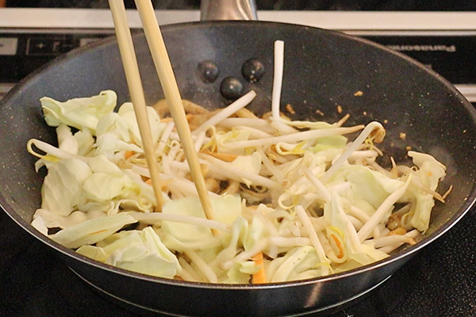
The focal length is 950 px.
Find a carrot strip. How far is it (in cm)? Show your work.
Pixel: (261, 272)
Edge pixels: (259, 252), (259, 283)
Size in the image = 283 - 252 = 31 px
Real size ~ 1.6 cm
Distance from the camera = focal length * real size / size in the image = 950 * 1.6 / 31 = 49.0 cm
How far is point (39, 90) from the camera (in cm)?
56.6
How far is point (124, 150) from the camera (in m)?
0.575
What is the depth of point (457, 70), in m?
0.652
